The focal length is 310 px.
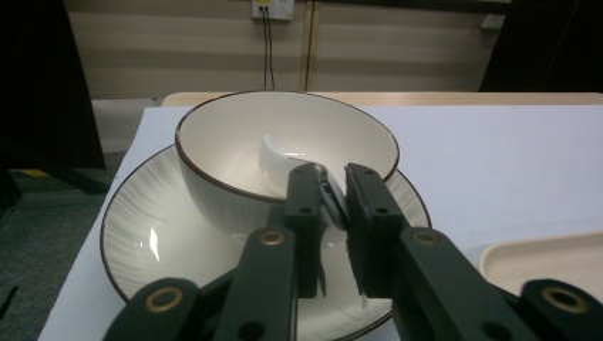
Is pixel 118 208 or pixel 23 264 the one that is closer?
pixel 118 208

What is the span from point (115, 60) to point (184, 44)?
269mm

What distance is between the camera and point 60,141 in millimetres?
1071

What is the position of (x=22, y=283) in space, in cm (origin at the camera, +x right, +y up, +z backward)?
(-77.4, -31.3, -84.8)

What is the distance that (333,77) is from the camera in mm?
1475

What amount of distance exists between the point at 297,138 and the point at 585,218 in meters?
0.235

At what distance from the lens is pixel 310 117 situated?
0.207 m

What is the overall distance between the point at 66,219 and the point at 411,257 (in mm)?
1296

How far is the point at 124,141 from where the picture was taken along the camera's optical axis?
145.4cm

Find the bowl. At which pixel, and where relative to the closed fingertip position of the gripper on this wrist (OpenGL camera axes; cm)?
[215,142], offset (-6.1, 2.4, -7.2)

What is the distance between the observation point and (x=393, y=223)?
0.246 feet

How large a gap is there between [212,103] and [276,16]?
1204 millimetres

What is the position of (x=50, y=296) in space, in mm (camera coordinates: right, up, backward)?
(-677, -339, -825)

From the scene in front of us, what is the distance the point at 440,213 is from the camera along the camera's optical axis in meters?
0.230

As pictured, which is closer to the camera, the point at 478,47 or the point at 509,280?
the point at 509,280

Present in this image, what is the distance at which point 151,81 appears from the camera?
127.3 cm

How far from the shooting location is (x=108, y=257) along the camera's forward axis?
13.9cm

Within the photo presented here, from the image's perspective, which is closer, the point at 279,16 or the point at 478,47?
the point at 279,16
